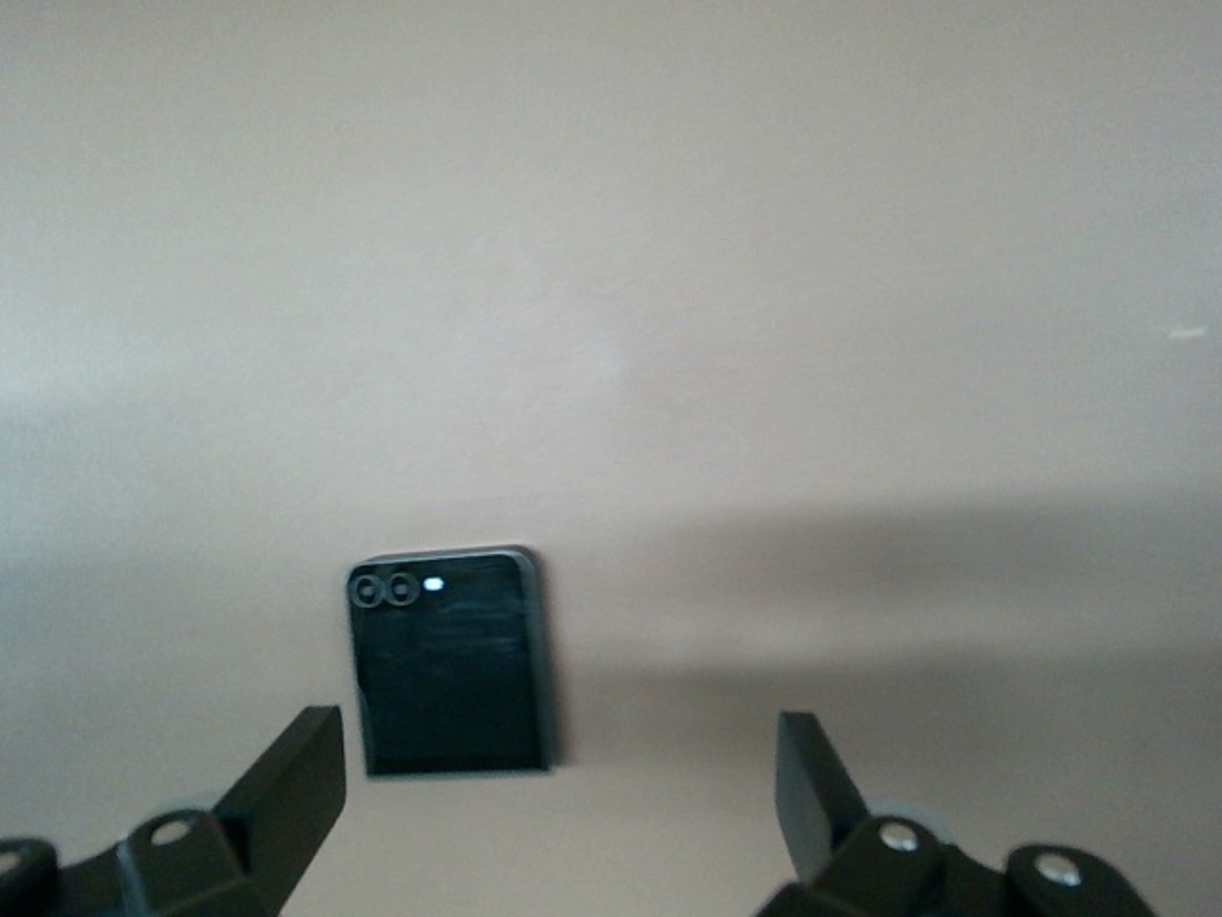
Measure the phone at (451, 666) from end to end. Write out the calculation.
Actual size ≈ 8.4 cm
Edges: (440, 552), (462, 772)
Apparent size = sqrt((462 - 440)^2 + (772 - 552)^2) = 221 px
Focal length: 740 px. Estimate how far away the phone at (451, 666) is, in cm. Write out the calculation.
Distance from the camera = focal length * actual size / apparent size = 740 * 8.4 / 221 = 28.1 cm
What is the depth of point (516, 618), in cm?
27.3
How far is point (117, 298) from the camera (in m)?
0.306
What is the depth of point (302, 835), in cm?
13.0
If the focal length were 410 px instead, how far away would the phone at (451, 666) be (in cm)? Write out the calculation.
Distance from the camera = focal length * actual size / apparent size = 410 * 8.4 / 221 = 15.6 cm
